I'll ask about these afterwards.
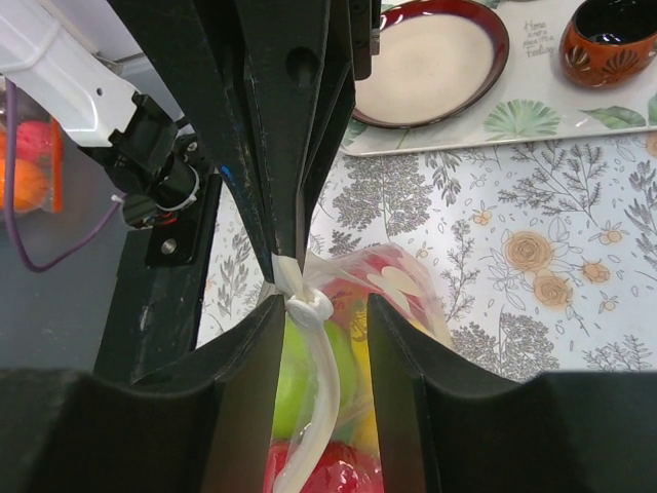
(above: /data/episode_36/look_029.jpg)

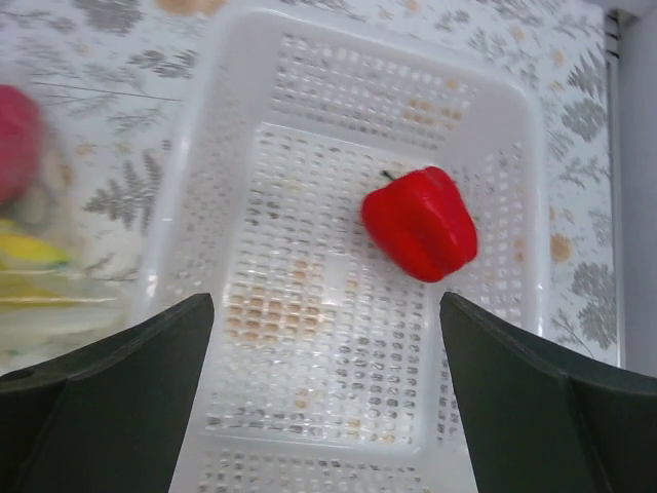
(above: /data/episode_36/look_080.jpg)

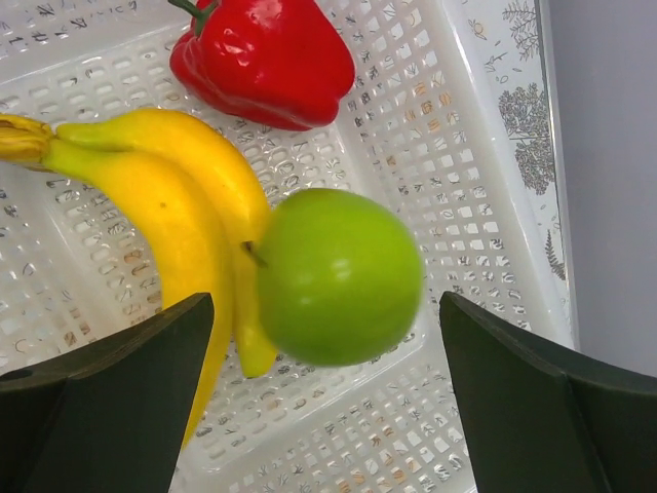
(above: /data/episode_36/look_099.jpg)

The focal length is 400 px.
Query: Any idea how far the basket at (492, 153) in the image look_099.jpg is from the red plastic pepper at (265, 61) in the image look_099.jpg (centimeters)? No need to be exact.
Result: 12 centimeters
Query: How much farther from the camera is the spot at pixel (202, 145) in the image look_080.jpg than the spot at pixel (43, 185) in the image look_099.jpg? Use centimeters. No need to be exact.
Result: 4 centimeters
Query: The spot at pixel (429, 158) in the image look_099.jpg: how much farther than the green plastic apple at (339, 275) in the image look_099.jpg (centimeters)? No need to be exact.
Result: 7 centimeters
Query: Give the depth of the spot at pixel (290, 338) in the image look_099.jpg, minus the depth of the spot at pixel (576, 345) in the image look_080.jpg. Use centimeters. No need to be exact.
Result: -21 centimeters
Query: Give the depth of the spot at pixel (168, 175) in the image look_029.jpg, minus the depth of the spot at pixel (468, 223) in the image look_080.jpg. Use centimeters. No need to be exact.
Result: 15 centimeters
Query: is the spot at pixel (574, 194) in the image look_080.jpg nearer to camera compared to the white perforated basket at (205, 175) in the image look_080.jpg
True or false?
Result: false
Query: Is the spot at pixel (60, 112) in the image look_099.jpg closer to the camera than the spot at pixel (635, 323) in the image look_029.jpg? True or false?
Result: true
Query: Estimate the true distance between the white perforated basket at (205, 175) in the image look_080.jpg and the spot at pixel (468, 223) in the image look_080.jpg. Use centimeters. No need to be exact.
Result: 20 centimeters
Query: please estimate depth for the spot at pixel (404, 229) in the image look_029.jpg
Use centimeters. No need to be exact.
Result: 41 centimeters
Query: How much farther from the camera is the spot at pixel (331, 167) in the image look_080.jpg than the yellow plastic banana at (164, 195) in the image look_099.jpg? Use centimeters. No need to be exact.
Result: 19 centimeters
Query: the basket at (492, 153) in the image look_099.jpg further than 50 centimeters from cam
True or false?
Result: false
